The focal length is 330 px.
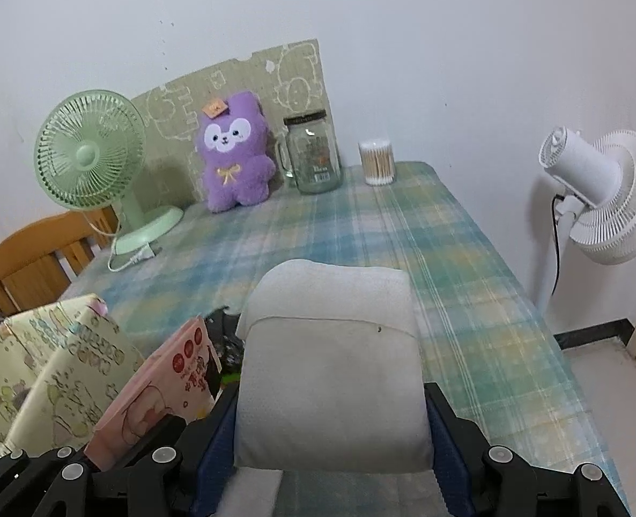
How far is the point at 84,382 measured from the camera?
183mm

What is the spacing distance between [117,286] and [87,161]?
0.215 metres

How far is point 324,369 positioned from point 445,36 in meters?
0.658

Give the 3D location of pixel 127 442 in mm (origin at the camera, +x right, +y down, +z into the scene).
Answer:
(-76, 68, 99)

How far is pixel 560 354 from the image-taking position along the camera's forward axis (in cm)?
19.4

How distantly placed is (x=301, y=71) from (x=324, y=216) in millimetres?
311

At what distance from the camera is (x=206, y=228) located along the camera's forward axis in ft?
1.783

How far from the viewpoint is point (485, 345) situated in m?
0.222

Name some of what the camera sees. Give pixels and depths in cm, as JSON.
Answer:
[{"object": "small folded grey cloth", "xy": [249, 506], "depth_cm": 14.6}, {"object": "white floor fan", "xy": [603, 194], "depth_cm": 42.6}, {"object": "thick folded white towel", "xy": [330, 355], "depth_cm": 10.9}]

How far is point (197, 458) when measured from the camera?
69mm

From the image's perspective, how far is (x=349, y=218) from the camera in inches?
17.76

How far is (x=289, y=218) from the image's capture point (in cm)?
50.0

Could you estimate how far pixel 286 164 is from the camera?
2.074 ft

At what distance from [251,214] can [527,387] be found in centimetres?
47.2

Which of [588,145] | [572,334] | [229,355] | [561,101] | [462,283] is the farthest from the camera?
[572,334]

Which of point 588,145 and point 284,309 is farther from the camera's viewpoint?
point 588,145

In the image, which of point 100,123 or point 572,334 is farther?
point 572,334

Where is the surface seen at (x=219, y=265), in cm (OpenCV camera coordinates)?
(-12.9, 0.7, 41.8)
